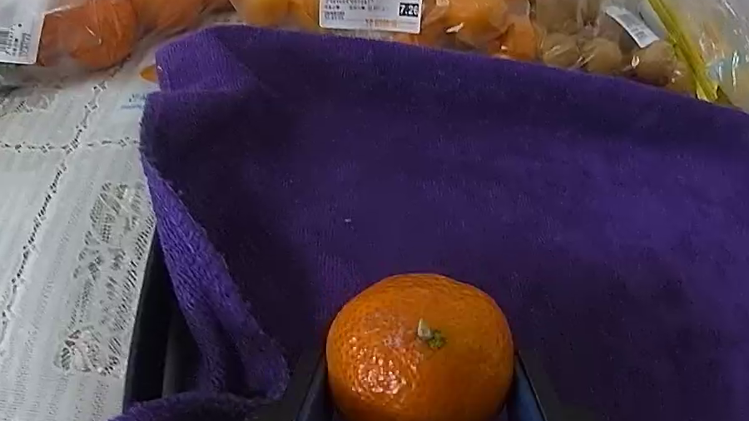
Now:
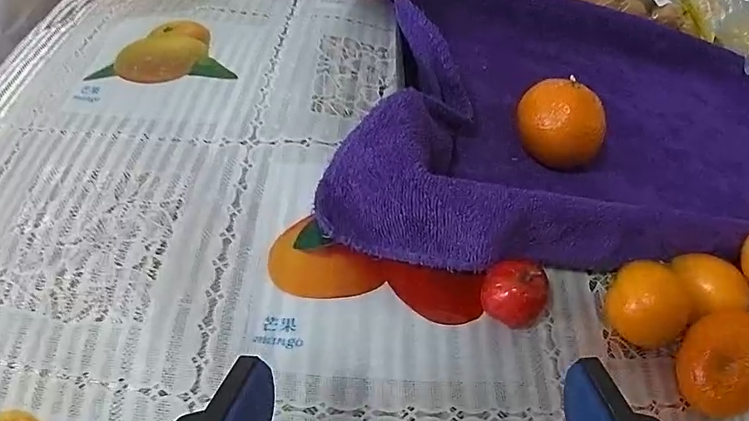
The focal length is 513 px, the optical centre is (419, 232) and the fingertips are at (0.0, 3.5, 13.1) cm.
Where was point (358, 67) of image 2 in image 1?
[141, 251]
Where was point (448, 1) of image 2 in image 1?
[302, 95]
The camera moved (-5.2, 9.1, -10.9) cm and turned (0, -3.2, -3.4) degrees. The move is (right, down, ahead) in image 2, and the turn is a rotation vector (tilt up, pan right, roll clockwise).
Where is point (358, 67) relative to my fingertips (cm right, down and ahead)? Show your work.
In image 1: (141, 251)
Lens distortion: too large to triangulate
Depth ≈ 26.8 cm
Right of the camera ≈ -3.3 cm
Down from the camera ≈ -9.0 cm
Offset = (right, down, depth) − fingertips = (-3.3, -9.0, 26.8) − (0.0, 3.5, 13.1) = (-3.3, -12.5, 13.7) cm
Would the fingertips close on that exact spot? no
